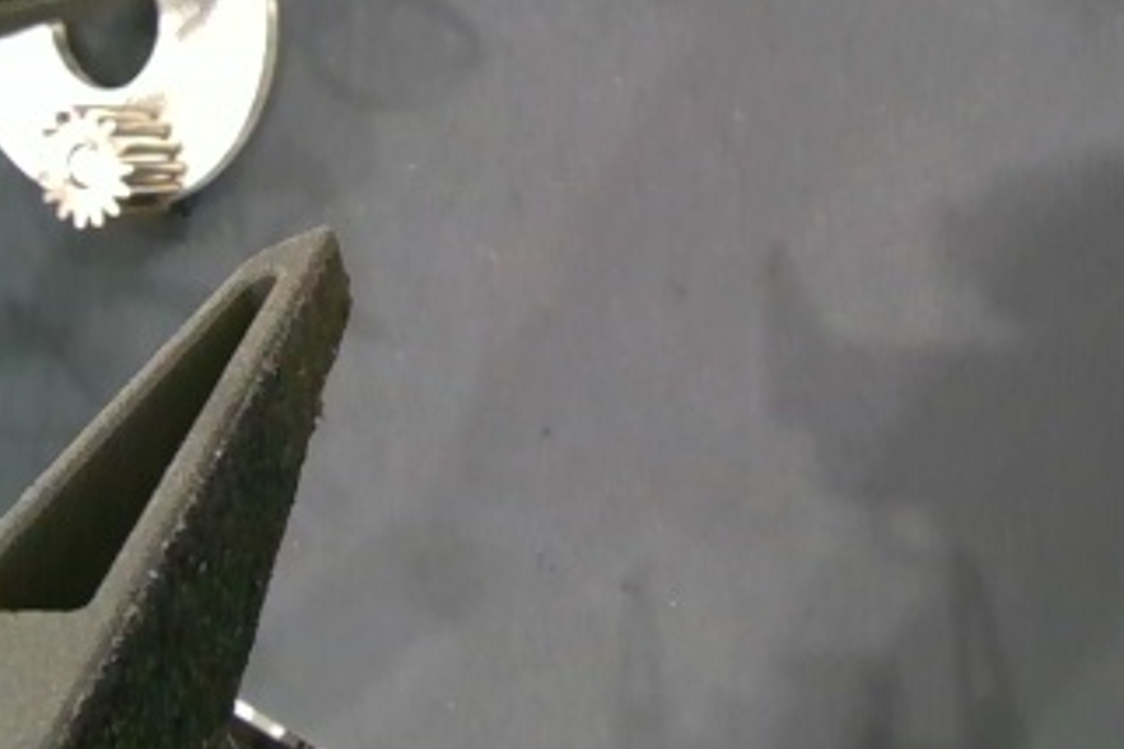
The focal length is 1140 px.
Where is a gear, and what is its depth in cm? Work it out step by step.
Pixel: (113, 152)
Edge pixels: (44, 183), (169, 137)
Size in the image = sqrt((169 - 44)**2 + (183 - 137)**2) = 133 px
Physical size ~ 4.6 cm
Depth = focal length * physical size / size in the image = 1140 * 4.6 / 133 = 39.4 cm
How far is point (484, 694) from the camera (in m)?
0.410
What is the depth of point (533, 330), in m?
0.386
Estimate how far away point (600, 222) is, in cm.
37.4
